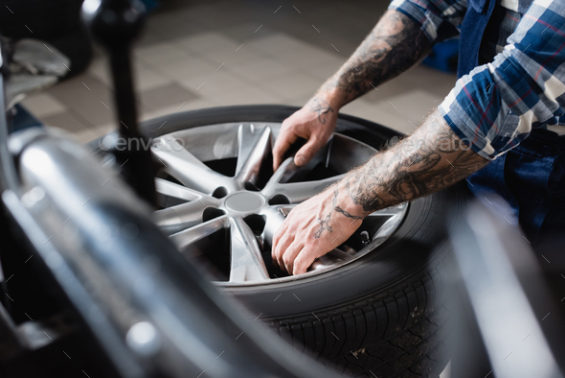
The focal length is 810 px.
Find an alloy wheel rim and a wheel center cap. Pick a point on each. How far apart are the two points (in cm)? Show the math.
Alloy wheel rim: pixel (254, 197), depth: about 136.4 cm
Wheel center cap: pixel (244, 201), depth: about 135.2 cm
Difference across the image: about 1.7 cm
Depth difference = 136.4 - 135.2 = 1.2 cm
Distance = sqrt(difference across the image^2 + depth difference^2) = sqrt(1.7^2 + 1.2^2) = 2.1 cm
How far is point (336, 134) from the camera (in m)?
1.43
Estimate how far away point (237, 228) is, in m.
1.29
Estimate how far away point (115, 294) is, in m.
0.61
